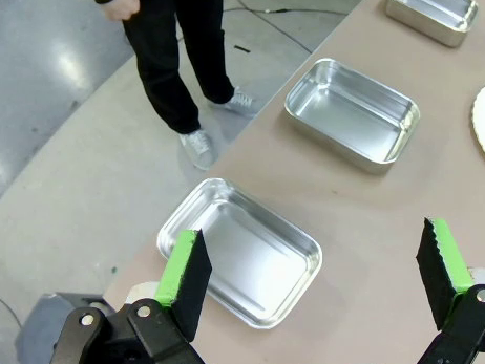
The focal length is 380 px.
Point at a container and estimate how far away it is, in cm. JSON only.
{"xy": [354, 114], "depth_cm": 59.7}
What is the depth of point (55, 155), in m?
1.579
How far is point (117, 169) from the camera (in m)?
1.557
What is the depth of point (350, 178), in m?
0.551
